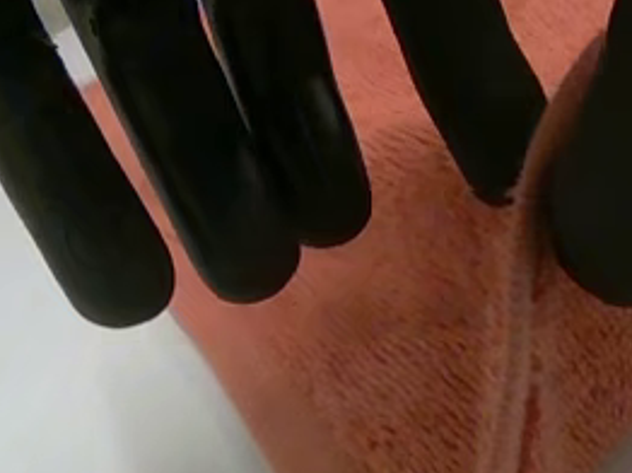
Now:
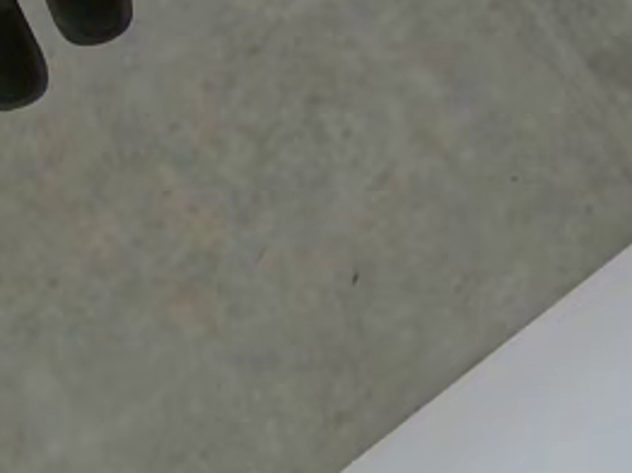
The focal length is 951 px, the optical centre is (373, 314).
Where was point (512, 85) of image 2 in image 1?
out of view
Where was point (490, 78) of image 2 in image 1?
out of view
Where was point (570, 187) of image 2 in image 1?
out of view
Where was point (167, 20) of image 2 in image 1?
out of view
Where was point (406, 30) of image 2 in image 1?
out of view
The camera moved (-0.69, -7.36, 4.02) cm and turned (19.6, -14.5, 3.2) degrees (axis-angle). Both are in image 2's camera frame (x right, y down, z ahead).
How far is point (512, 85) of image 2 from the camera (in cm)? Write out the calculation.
Same point in image 1: out of view, so can't triangulate
Depth ≈ 65.0 cm
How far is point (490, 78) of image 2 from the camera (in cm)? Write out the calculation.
Same point in image 1: out of view, so can't triangulate
Depth ≈ 64.8 cm
